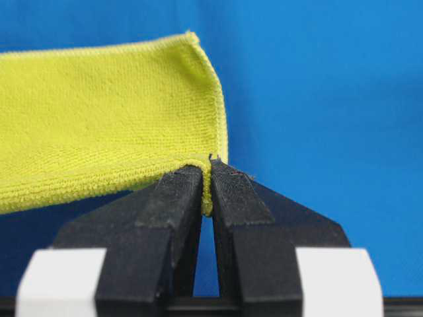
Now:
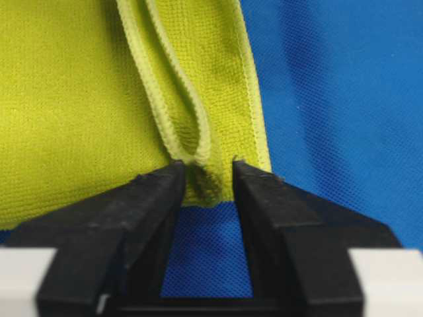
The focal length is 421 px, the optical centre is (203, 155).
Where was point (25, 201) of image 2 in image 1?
out of view
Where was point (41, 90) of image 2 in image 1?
out of view
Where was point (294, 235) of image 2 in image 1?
on the gripper
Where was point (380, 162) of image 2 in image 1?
hidden
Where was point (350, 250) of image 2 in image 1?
on the gripper
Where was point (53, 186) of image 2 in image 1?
out of view
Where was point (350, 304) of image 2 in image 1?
on the gripper
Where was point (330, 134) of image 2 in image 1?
hidden
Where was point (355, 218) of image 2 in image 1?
on the gripper
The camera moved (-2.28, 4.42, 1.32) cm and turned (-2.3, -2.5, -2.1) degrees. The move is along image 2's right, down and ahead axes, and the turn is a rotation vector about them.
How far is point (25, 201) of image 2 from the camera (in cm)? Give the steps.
Match in image 1: out of view, so can't triangulate
Depth ~ 16.6 cm
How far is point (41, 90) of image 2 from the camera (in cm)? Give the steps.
Match in image 1: out of view, so can't triangulate
Depth ~ 17.7 cm
